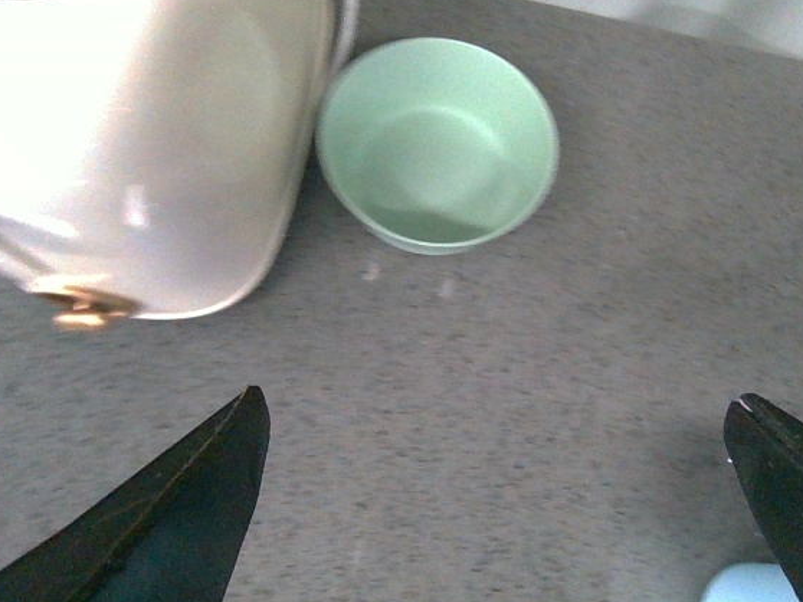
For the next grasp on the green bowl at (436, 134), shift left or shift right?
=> Left.
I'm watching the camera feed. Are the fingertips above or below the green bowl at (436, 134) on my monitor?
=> Below.
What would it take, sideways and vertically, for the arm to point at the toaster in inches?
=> Left by 4 in, up by 2 in.
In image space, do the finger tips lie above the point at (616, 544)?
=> Yes.
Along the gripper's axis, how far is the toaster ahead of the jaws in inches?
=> Around 4 in.
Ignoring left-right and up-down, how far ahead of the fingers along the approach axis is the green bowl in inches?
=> Around 10 in.
